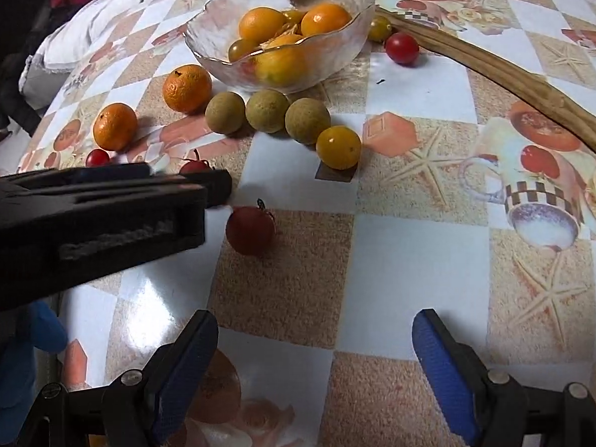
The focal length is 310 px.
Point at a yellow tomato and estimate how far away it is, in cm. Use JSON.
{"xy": [336, 144], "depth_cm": 14.2}
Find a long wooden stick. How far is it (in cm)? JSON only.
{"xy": [529, 87], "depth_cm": 14.2}
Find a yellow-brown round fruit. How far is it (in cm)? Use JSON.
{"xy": [225, 114], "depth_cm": 16.5}
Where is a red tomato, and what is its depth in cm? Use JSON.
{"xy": [401, 46], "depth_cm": 16.5}
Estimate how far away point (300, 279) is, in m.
0.140
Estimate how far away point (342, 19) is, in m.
0.162
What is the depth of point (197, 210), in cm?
9.1
